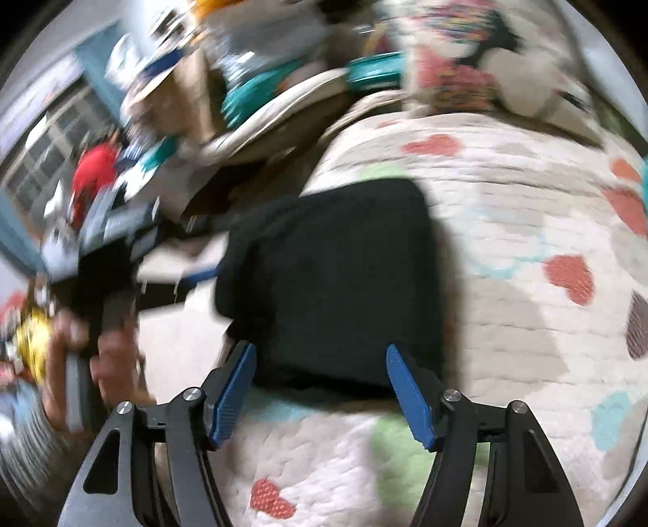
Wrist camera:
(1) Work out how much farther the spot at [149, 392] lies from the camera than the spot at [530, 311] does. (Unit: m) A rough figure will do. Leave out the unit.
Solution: 0.59
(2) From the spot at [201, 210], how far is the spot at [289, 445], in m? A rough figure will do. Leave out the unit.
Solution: 1.18
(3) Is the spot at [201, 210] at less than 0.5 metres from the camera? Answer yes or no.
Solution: no
